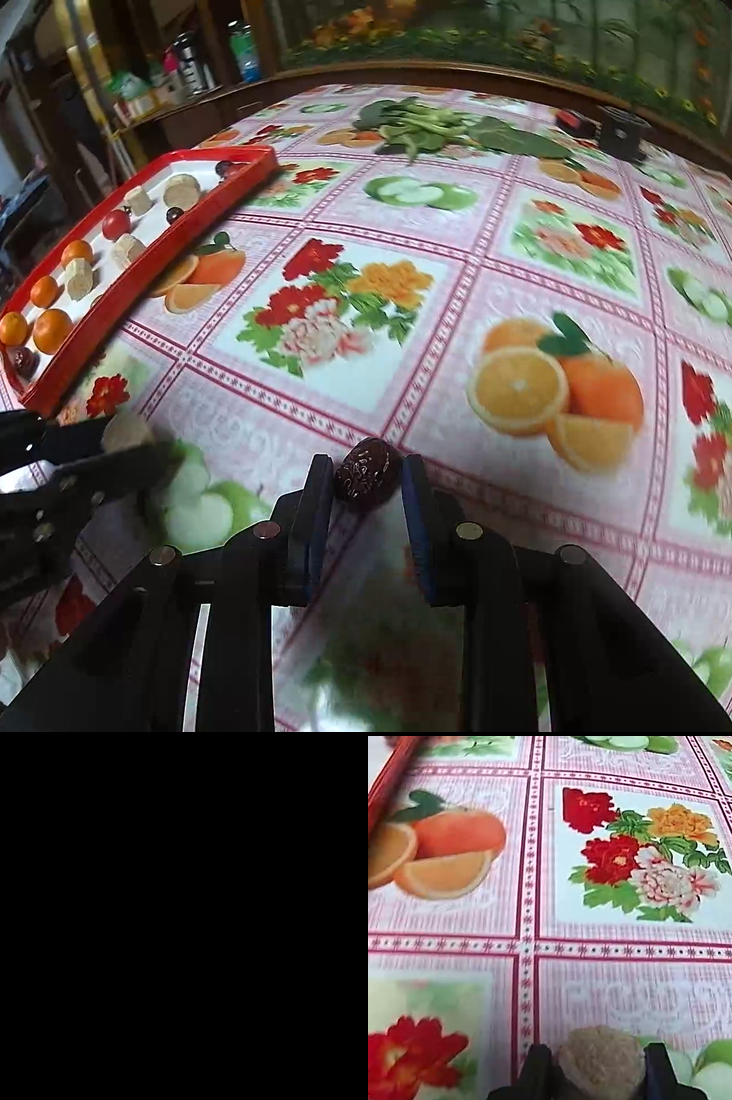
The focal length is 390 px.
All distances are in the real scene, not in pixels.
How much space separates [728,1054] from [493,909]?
0.361 ft

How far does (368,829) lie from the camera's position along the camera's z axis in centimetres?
16.5

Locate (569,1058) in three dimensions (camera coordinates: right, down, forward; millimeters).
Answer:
(5, 38, 102)

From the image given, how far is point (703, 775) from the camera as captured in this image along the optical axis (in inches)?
9.81

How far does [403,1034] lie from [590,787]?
0.550 feet

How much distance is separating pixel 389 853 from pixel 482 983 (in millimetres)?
85

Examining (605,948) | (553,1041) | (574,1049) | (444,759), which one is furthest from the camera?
(444,759)

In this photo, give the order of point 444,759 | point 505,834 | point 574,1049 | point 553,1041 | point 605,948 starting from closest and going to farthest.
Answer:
point 574,1049 → point 553,1041 → point 605,948 → point 505,834 → point 444,759

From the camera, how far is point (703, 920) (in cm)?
16.9

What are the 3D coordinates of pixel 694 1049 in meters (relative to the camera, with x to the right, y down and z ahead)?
(0.053, 0.048, 0.132)

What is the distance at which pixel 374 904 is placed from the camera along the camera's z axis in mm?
158

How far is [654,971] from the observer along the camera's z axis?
0.495 feet

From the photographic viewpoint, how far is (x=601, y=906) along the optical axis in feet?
0.549

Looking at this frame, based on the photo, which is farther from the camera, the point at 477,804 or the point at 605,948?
the point at 477,804

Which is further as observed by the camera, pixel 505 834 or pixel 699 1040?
pixel 505 834

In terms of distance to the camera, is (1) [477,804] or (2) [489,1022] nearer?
(2) [489,1022]

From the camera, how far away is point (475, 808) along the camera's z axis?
20.1 cm

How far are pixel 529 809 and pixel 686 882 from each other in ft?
0.294

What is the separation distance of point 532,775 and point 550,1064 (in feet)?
0.571

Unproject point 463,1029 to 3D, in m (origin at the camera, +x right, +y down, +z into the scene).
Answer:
(-0.031, 0.038, 0.130)

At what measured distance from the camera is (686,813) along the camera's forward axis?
217 mm

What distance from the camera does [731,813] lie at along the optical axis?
0.741 ft

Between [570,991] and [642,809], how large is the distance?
0.406 feet
